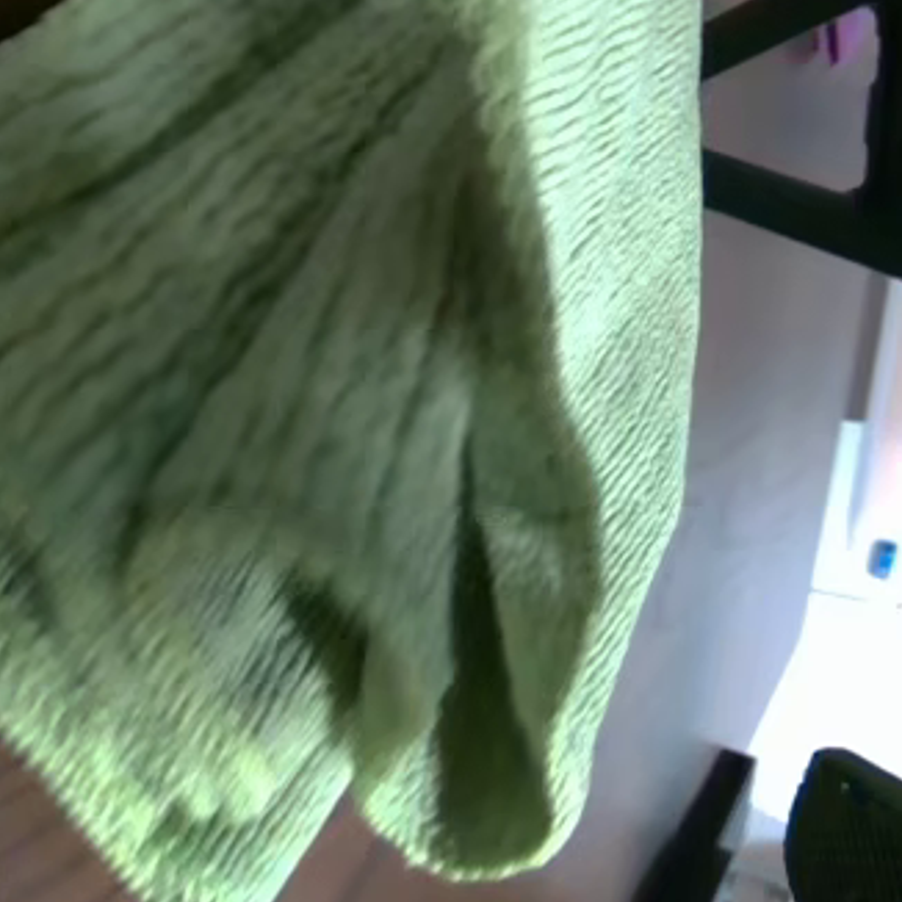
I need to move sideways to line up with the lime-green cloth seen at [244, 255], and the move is 1.3 cm left.
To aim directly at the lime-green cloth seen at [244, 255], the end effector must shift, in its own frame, up.
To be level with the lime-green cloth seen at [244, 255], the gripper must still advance 2.9 cm.
